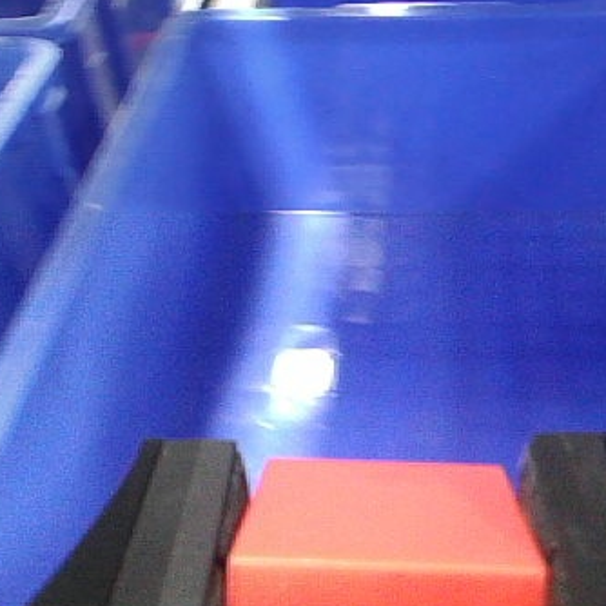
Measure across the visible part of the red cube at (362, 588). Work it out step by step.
True size ~ 3.1 cm
Endpoints: (227, 588), (545, 588)
Apparent size = 545 - 227 = 318 px
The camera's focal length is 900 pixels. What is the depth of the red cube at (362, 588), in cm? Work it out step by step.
Distance = focal length * true size / apparent size = 900 * 3.1 / 318 = 8.8 cm
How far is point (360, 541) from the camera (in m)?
0.093
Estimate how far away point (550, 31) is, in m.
0.612
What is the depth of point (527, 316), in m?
0.622
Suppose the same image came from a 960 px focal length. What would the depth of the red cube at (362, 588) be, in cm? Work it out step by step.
Distance = focal length * true size / apparent size = 960 * 3.1 / 318 = 9.4 cm
